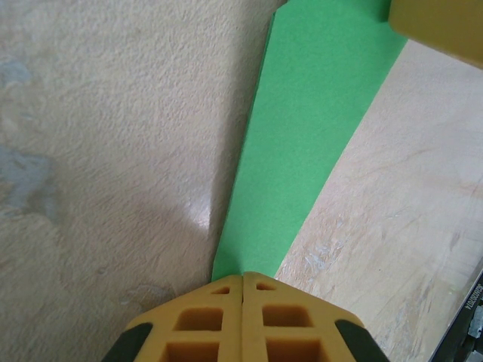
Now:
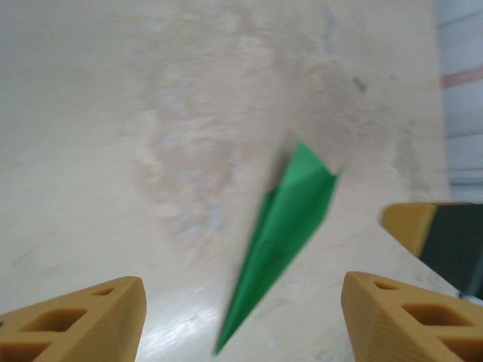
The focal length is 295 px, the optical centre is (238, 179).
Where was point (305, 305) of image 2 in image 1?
[350, 288]
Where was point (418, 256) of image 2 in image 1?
moved
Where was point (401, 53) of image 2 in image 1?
out of view
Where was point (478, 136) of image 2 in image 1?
out of view
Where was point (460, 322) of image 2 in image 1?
on the gripper
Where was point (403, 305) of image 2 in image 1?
on the gripper
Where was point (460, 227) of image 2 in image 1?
out of view
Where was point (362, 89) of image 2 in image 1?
out of view
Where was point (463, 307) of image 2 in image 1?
on the gripper
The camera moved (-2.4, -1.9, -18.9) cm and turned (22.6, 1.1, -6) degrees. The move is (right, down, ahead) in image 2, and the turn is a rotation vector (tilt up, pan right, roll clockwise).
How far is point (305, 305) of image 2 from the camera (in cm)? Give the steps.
In image 1: (350, 288)
Lens distortion: small
Corrected for the turn = (350, 288) rotated by (-22.6, -1.1, 6) degrees = (352, 467)
Shift in y = 467 - 305 = 162 px
Pixels from centre = 467 - 179 = 288 px
Depth = (focal length * move down - pixels from centre * move ahead) / shift = (295 * (-1.9) - 288 * (-18.9)) / 162 = (-560.5 - (-5443.2)) / 162 = 4882.7 / 162 = 30.1 cm
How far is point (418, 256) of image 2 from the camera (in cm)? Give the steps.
In image 1: it moved, so can't triangulate
Depth by eye: about 18.8 cm
